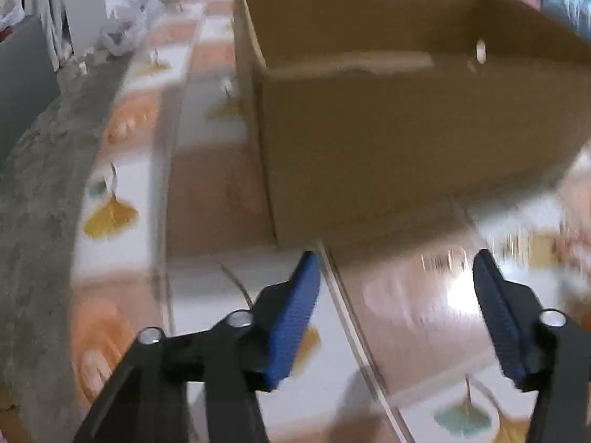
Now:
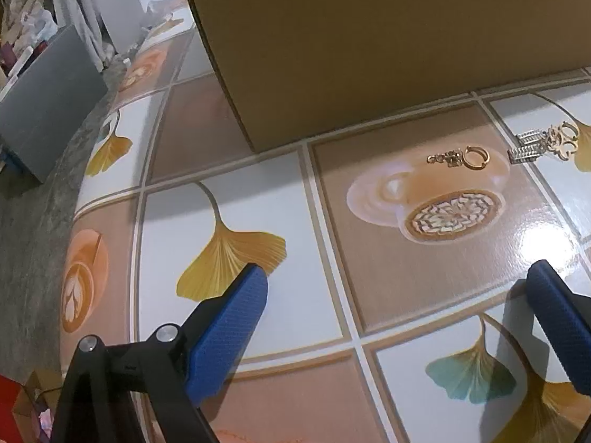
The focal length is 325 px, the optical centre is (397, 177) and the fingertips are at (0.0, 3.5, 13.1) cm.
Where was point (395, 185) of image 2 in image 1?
[398, 284]
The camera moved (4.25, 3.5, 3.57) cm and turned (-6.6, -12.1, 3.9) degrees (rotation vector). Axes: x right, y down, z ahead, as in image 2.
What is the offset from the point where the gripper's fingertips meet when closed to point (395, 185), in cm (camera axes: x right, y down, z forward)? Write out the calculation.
Match in image 1: (398, 284)
Lens distortion: small
Corrected for the turn = (398, 284) rotated by (6.6, 12.1, -3.9) degrees = (473, 243)
Shift in x = 473 - 395 = 78 px
Pixels from centre = 473 - 397 = 76 px
Depth = (focal length * move right - pixels from centre * move ahead) / shift = (325 * 4.25 - 76 * 3.57) / 78 = (1381.25 - 271.32) / 78 = 1109.93 / 78 = 14.2 cm
Right of the camera = (x - centre x) * depth / focal length = (395 - 397) * 14.2 / 325 = -0.1 cm
Down from the camera = (y - centre y) * depth / focal length = (185 - 177) * 14.2 / 325 = 0.3 cm
Offset = (right, down, depth) - fingertips = (-0.1, 0.3, 14.2) - (0.0, 3.5, 13.1) = (-0.1, -3.2, 1.1) cm
Would closing now pinch that exact spot? no
